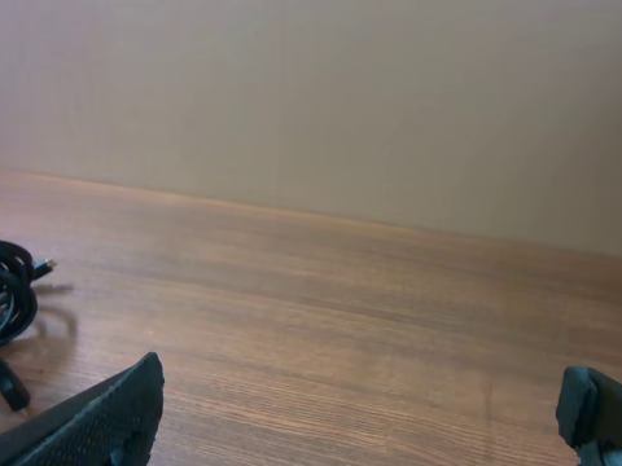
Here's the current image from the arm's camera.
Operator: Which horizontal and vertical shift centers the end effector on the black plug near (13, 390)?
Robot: Left 9.5 inches, down 5.7 inches.
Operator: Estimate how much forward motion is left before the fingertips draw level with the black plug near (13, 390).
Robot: 5.5 inches.
